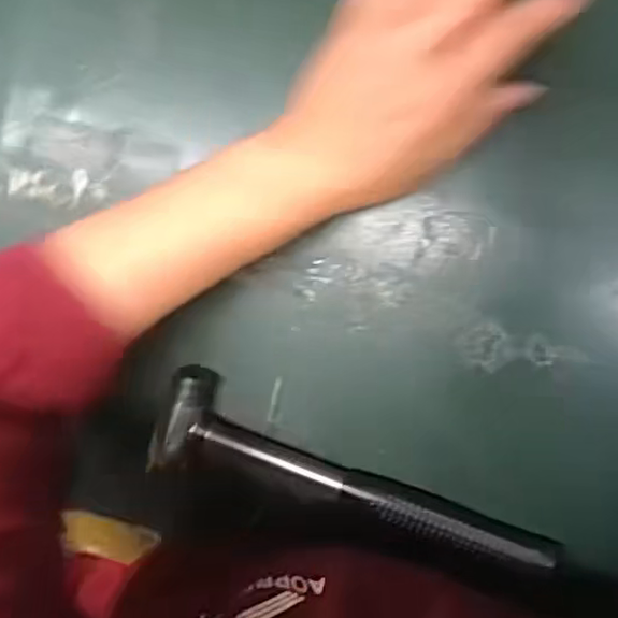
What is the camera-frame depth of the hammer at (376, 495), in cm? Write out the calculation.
Opposite edges: (150, 438), (561, 552)
Actual size parallel to the image plane: about 24.2 cm
Size in the image = sqrt((561 - 150)^2 + (552 - 438)^2) = 427 px
Focal length: about 650 px
Depth = focal length * actual size / size in the image = 650 * 24.2 / 427 = 36.8 cm
